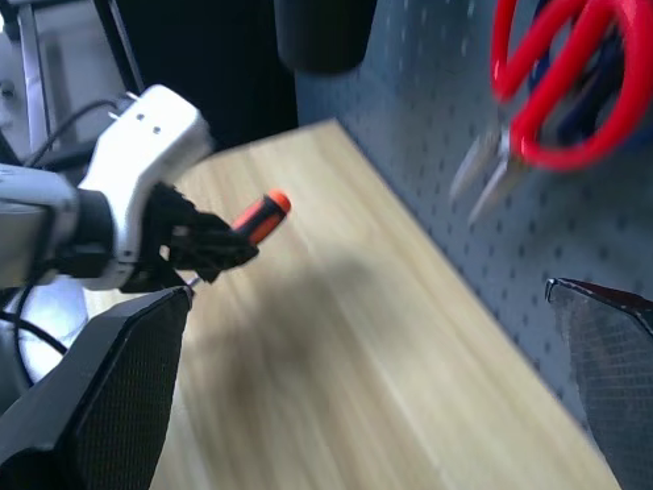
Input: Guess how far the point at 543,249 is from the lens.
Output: Roughly 12.8 inches from the viewpoint.
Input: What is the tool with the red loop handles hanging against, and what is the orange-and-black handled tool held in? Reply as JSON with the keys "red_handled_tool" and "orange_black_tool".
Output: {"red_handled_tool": "grey pegboard", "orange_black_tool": "black robot gripper"}
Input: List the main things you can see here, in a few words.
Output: robot arm, orange-black handled tool, wooden tabletop, pegboard, red-handled tool, gripper fingers, cables
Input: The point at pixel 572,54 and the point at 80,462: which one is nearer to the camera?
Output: The point at 80,462 is in front.
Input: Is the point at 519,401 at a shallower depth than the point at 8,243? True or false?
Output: false
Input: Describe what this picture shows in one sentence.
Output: A white and black robot arm holds a tool with an orange and black handle over a light wooden tabletop, beside a grey pegboard with hand tools hanging on it.
